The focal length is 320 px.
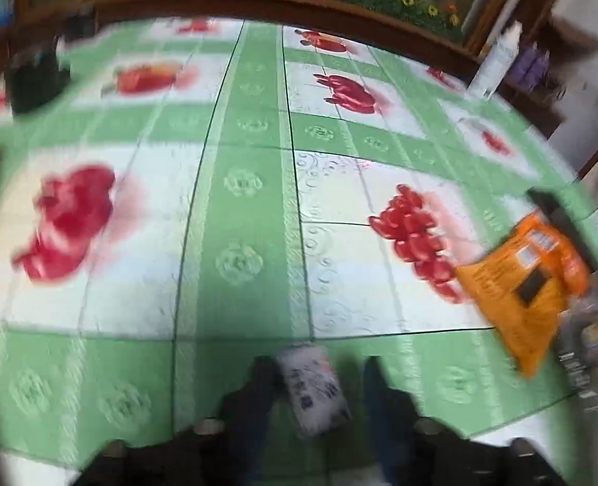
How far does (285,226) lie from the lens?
17.6 centimetres

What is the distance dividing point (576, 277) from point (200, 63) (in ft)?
1.37

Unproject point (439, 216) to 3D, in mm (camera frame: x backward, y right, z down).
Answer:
(-216, 101, -21)

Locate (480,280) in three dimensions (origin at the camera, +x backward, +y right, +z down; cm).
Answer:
(-16.5, 10.6, 2.0)

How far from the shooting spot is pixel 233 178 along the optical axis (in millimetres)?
192

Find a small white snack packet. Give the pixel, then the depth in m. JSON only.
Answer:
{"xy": [313, 393], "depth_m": 0.112}

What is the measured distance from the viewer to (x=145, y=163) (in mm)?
186

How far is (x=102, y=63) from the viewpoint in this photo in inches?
10.99

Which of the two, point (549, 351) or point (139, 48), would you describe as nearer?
point (549, 351)

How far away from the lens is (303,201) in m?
0.19

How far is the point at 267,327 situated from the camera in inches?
5.41

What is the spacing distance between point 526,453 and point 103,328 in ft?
0.53

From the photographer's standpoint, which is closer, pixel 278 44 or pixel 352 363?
pixel 352 363

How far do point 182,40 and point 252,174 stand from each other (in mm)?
303

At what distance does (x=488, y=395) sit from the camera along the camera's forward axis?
0.14 meters

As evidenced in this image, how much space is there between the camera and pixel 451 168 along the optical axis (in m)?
0.27

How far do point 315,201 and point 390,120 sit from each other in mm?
164

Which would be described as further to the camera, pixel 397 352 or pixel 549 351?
pixel 549 351
